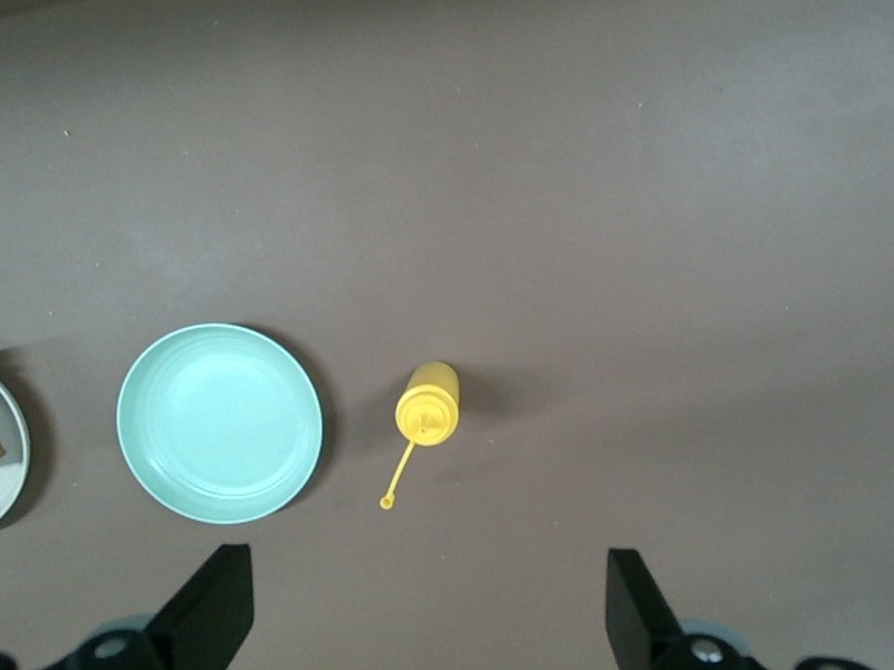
Operator: Determine the physical width of the plate at pixel (x=220, y=415).
Robot: 197mm wide.
Operator: What's the z-distance of the plate at pixel (x=220, y=415) from the camera?
Robot: It's roughly 595mm from the lens.
